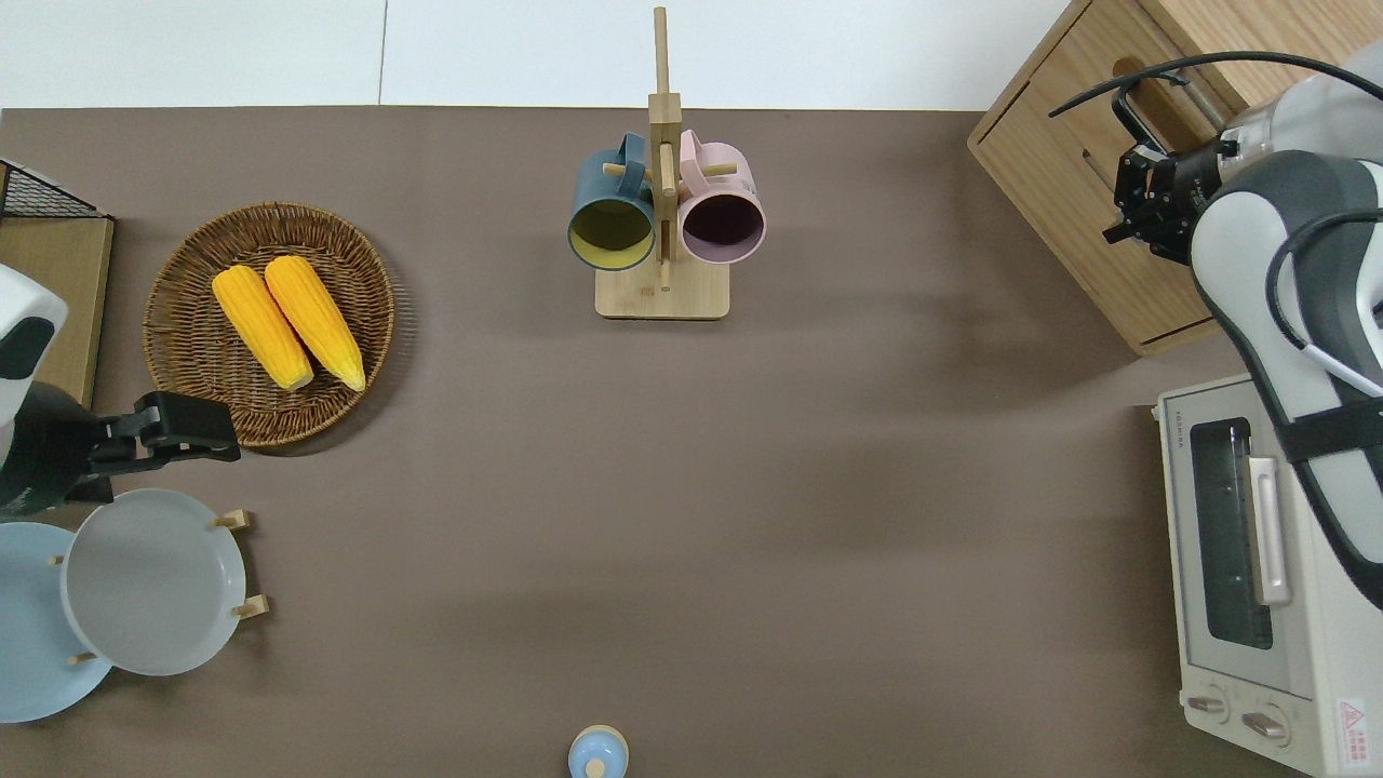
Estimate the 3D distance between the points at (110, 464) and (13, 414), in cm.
9.5
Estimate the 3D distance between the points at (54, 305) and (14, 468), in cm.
8.4
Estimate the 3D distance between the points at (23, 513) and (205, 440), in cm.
9.0
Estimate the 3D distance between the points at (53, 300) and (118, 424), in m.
0.101
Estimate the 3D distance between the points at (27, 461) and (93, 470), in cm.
6.3
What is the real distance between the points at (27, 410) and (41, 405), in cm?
1.1
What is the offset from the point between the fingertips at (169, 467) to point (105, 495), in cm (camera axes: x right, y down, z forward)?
-3.7, 1.8, -0.9
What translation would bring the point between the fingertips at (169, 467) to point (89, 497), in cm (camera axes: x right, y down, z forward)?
-3.7, 1.8, -2.4
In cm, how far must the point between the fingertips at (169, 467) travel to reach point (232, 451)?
5.1
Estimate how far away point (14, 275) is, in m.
0.351
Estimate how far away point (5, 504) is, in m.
0.372
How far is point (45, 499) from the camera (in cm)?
39.2
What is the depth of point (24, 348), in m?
0.345
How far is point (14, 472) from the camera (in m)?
0.364
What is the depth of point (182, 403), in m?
0.442
